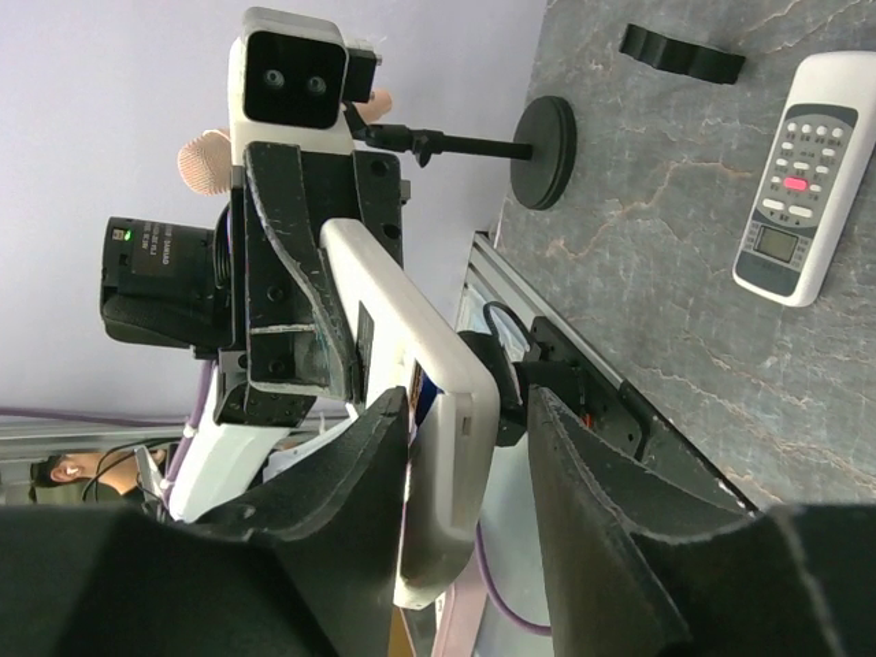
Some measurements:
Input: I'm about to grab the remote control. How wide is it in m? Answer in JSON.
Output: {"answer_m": 0.050}
